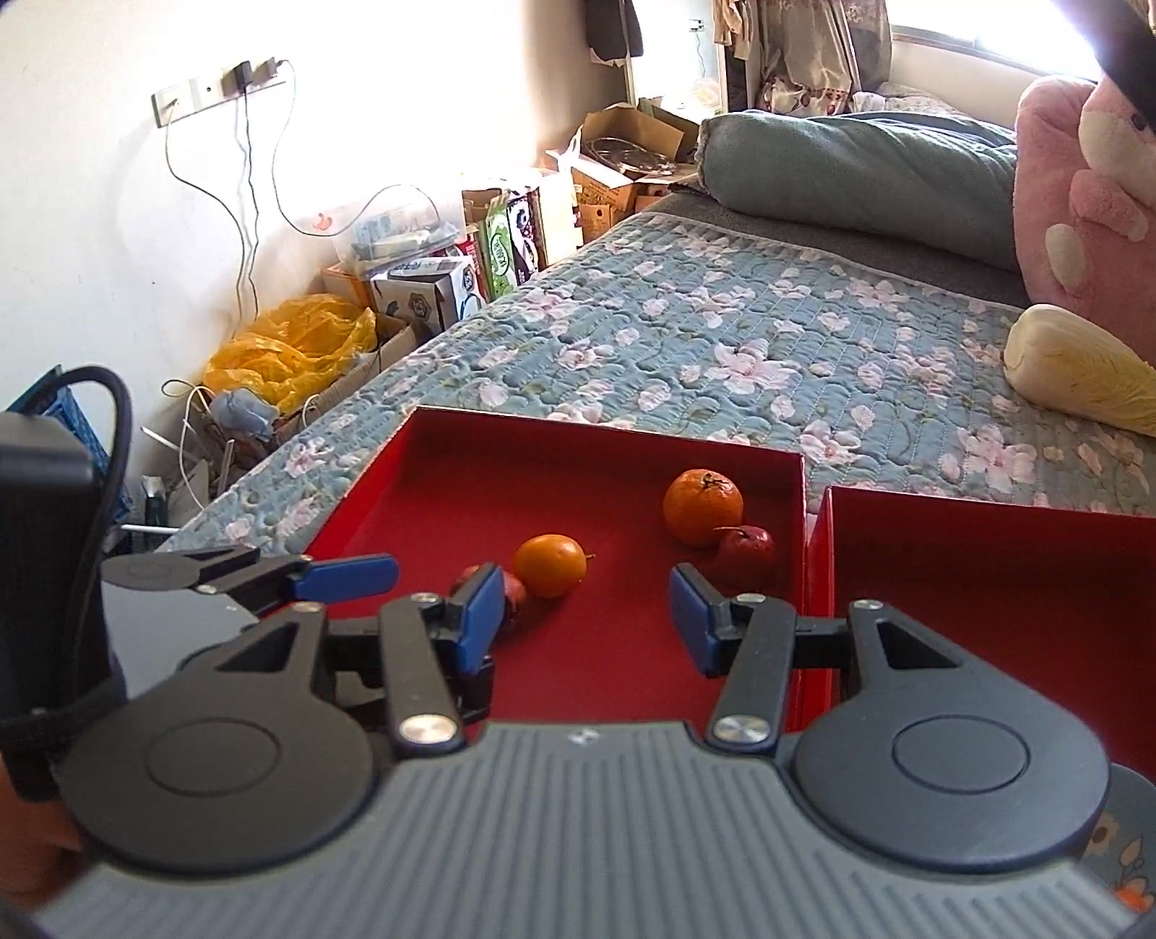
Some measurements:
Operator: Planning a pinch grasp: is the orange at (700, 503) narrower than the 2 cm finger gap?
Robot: no
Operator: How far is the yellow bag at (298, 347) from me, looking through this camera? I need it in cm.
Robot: 105 cm
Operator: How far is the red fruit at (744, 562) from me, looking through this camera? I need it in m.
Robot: 0.24 m
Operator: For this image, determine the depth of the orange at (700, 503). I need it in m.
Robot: 0.26 m
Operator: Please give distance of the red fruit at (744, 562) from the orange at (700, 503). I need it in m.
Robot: 0.04 m
